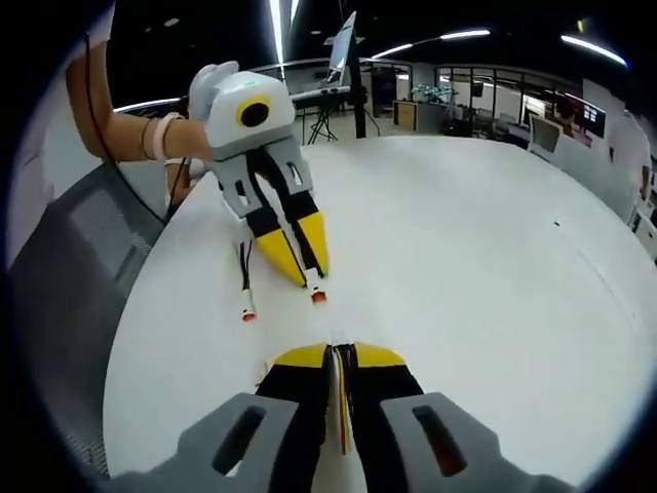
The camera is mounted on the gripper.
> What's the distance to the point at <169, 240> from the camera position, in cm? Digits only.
24.9
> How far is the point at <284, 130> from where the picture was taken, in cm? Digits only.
16.8
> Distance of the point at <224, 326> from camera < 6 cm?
No.
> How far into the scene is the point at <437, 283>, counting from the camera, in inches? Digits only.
6.3
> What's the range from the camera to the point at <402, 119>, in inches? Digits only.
163.5
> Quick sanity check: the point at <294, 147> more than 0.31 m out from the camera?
No.
